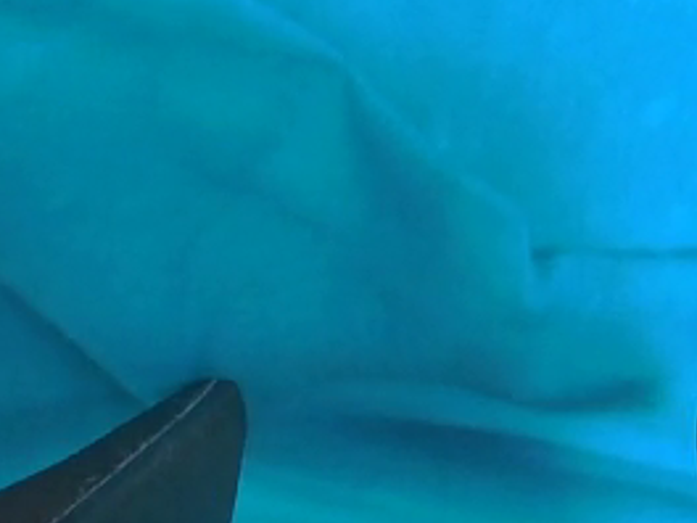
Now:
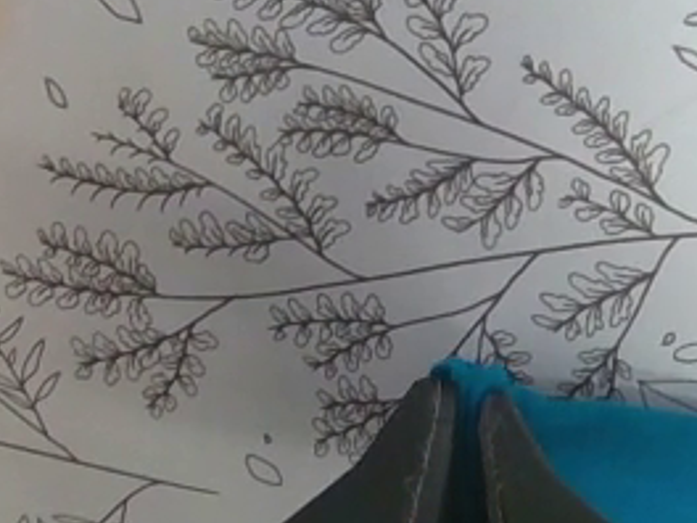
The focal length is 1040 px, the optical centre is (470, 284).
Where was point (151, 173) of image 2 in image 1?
out of view
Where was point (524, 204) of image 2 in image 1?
out of view
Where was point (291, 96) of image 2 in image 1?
out of view
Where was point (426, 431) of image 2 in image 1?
on the gripper
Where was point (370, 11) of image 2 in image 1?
out of view
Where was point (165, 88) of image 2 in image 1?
out of view
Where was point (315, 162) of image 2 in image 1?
out of view
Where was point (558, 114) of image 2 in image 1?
out of view
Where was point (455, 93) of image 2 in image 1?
out of view
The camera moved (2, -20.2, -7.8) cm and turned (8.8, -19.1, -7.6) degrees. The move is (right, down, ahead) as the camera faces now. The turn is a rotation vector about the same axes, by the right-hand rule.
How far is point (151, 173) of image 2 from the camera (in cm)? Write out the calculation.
In image 1: out of view, so can't triangulate
Depth: about 15.4 cm
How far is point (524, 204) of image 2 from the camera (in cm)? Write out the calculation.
In image 1: out of view, so can't triangulate
Depth: about 15.0 cm
